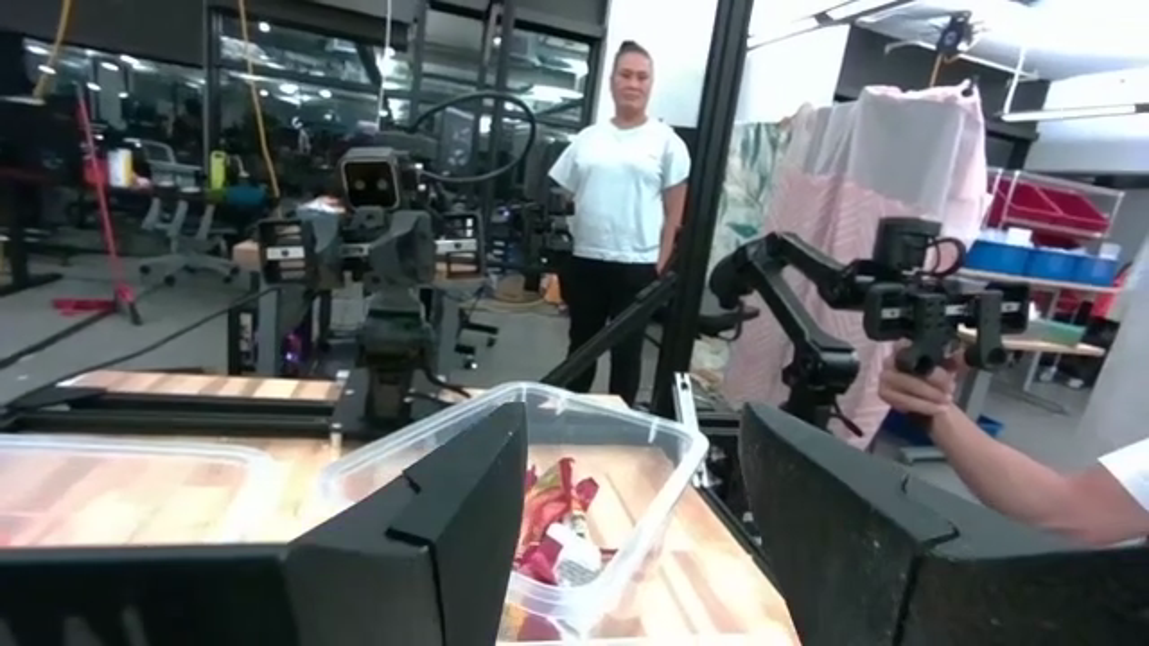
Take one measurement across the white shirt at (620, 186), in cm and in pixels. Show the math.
Physical size ≈ 49.4 cm
Endpoints: (620, 130), (620, 261)
Size in pixels = 261 - 130 = 131 px
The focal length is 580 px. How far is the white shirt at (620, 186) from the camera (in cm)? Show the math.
Depth = focal length * physical size / size in pixels = 580 * 49.4 / 131 = 218.7 cm
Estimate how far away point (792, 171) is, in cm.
349.3
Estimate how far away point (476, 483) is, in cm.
7.2
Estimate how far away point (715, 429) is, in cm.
87.0
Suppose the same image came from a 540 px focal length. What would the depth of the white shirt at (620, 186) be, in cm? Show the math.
Depth = focal length * physical size / size in pixels = 540 * 49.4 / 131 = 203.6 cm
